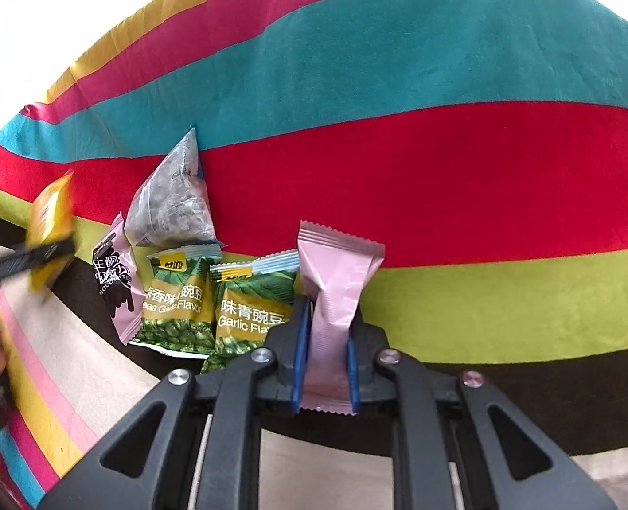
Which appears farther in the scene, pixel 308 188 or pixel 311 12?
pixel 308 188

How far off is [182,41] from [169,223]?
124mm

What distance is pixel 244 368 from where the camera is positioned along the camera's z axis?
7.1 centimetres

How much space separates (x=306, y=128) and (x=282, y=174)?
2.9cm

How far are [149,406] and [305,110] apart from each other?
0.133 metres

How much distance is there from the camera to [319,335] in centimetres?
9.6

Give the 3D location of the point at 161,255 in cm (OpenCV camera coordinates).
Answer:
(-10.0, 0.1, 15.9)

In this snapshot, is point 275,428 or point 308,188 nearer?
point 275,428

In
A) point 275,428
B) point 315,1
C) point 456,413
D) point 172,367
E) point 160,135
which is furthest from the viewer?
point 160,135

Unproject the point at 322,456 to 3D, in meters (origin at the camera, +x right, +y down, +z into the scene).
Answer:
(0.003, 0.096, 0.104)

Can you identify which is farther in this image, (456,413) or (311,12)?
(311,12)

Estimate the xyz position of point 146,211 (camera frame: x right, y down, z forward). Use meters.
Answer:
(-0.114, -0.027, 0.159)

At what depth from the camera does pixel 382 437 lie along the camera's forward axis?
0.104 metres

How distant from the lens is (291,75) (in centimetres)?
11.0

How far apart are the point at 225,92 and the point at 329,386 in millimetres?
157

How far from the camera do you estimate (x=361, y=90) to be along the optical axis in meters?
0.107

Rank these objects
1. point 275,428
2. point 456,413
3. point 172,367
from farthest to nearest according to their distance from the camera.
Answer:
point 172,367 > point 275,428 > point 456,413

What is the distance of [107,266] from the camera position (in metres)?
0.158

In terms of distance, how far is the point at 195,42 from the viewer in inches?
4.71

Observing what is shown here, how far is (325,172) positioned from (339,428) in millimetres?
128

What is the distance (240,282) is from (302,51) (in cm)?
12.3

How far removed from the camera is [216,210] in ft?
0.562

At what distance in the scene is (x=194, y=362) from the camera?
138 millimetres
